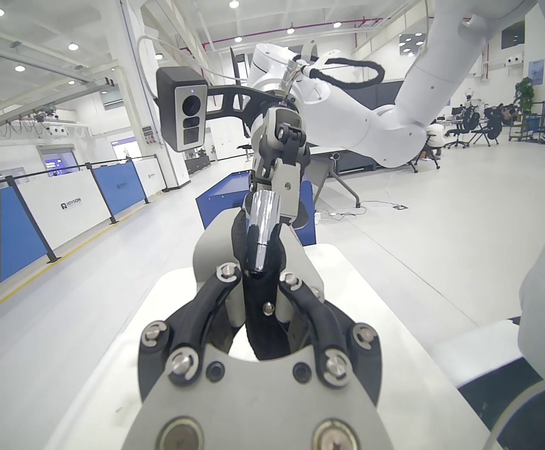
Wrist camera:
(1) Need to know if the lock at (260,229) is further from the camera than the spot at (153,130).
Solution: No.
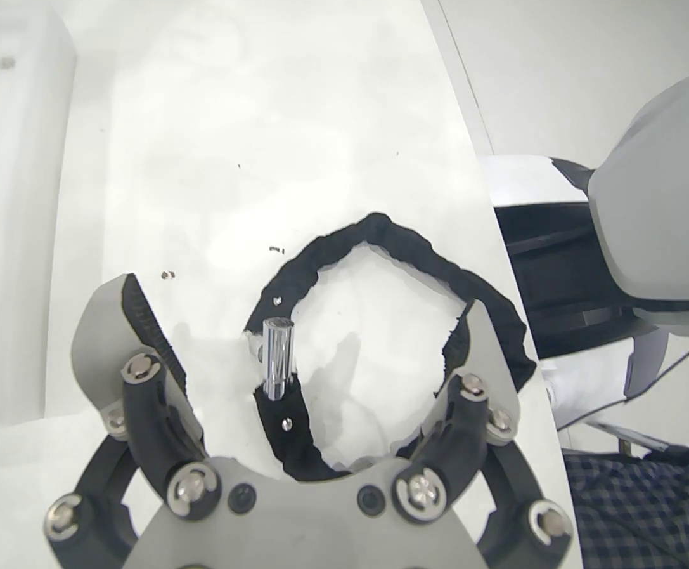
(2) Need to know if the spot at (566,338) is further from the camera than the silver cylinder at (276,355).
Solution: Yes.
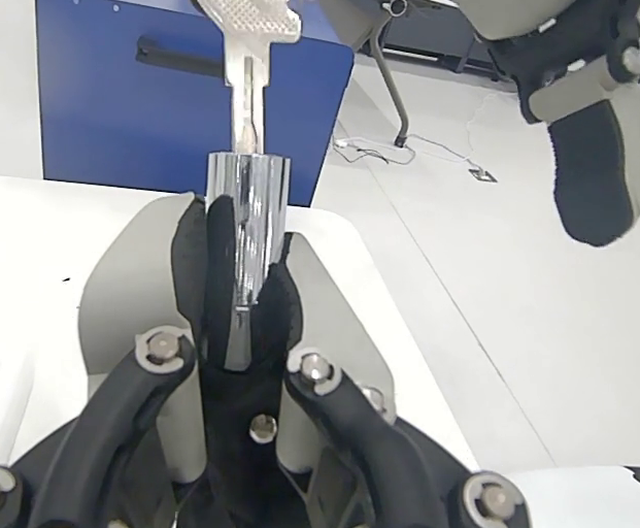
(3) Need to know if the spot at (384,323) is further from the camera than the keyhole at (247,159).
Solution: Yes.
